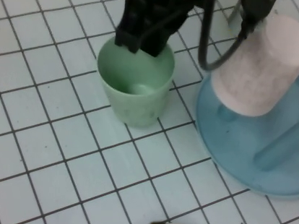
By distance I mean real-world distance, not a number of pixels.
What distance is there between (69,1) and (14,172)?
236 millimetres

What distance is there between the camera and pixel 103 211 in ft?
1.425

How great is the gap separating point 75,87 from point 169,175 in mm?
146

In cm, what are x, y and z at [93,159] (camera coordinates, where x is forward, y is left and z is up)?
(45.9, 5.9, -5.0)

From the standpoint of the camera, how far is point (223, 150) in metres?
0.500

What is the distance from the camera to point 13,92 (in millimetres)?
476

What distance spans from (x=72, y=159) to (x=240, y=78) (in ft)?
0.619

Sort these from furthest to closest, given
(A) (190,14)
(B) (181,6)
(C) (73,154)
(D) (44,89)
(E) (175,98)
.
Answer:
(A) (190,14), (E) (175,98), (D) (44,89), (C) (73,154), (B) (181,6)

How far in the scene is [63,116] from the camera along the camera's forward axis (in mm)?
477

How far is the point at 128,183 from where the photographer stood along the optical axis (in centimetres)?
45.5

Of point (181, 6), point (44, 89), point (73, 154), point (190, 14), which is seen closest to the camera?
point (181, 6)

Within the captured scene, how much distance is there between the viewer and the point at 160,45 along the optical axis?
1.377 ft

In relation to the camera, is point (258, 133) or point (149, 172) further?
point (258, 133)

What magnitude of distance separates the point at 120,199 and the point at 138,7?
0.193m

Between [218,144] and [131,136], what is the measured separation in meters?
0.101

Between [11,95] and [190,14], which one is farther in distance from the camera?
[190,14]

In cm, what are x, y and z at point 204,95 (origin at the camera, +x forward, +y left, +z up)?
(52.6, -6.6, 1.9)

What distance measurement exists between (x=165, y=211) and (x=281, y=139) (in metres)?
0.139

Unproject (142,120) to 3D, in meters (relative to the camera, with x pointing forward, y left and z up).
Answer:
(0.473, 0.007, -0.010)

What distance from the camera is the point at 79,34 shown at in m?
0.534

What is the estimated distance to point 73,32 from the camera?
20.98 inches

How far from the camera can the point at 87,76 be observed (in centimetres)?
50.7

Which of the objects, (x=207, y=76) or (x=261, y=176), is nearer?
(x=261, y=176)
